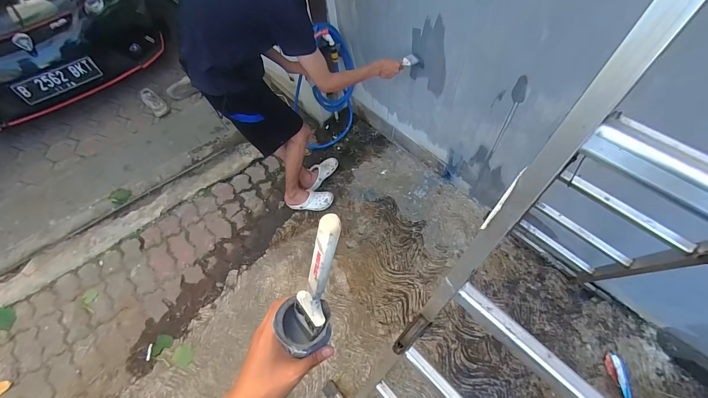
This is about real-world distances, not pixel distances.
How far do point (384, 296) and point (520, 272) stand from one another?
0.684 meters

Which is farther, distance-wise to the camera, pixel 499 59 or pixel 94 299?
pixel 94 299

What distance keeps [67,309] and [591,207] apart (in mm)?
2408

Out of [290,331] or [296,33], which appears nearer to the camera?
[290,331]

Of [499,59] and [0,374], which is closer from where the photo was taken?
[499,59]

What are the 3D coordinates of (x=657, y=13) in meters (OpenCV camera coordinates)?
(0.184, -0.113, 0.188)

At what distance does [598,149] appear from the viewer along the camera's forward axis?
25.2 cm

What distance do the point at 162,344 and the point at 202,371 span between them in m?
0.245

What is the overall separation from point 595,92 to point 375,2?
1.403m

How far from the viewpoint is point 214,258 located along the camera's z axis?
1.677m

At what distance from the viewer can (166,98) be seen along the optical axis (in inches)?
91.41

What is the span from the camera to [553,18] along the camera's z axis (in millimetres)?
904

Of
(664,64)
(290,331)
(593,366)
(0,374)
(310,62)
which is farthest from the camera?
(0,374)

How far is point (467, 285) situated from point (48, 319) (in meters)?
2.091

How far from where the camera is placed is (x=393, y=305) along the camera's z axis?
1.494 m

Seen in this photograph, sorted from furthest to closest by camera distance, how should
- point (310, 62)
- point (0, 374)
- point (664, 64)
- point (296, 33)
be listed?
point (0, 374) > point (310, 62) > point (296, 33) > point (664, 64)

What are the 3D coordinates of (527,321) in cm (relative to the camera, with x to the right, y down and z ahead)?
(79.2, 55.9, 141.5)

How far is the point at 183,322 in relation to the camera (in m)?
1.533

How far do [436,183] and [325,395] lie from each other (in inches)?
47.68

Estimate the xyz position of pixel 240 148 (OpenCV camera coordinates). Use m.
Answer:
(-0.740, -0.329, 2.007)

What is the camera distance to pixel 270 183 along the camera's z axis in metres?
1.913

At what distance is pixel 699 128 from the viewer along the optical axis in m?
0.799

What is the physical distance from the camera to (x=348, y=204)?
1792 mm
